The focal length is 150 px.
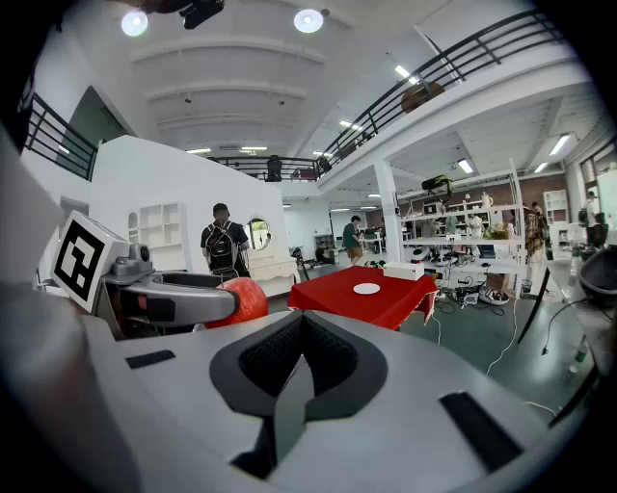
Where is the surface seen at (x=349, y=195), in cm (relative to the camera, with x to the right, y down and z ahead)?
(167.3, -185.4, 556.0)

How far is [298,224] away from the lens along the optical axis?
553.0 cm

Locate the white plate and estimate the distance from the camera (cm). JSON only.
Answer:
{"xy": [366, 288], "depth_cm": 82.1}

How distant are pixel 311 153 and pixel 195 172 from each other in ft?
21.539

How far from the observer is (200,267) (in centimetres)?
201.6

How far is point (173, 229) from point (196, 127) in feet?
17.553

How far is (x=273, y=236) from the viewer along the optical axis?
255.2 centimetres

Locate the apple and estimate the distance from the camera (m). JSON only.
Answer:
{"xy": [241, 298], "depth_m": 0.140}

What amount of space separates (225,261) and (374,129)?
3.700 m

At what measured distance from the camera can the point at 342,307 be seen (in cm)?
67.4

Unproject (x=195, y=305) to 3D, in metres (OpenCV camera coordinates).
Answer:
(-0.095, 0.054, 0.100)

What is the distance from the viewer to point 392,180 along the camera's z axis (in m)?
2.496

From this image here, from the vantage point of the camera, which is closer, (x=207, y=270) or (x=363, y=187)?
(x=207, y=270)

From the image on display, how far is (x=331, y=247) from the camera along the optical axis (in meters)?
5.824

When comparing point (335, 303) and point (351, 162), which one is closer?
point (335, 303)

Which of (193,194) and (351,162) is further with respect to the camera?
(351,162)

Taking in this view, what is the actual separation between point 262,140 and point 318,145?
2832 millimetres

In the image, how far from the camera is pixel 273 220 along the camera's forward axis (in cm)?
258.2

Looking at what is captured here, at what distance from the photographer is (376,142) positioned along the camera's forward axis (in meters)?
2.312
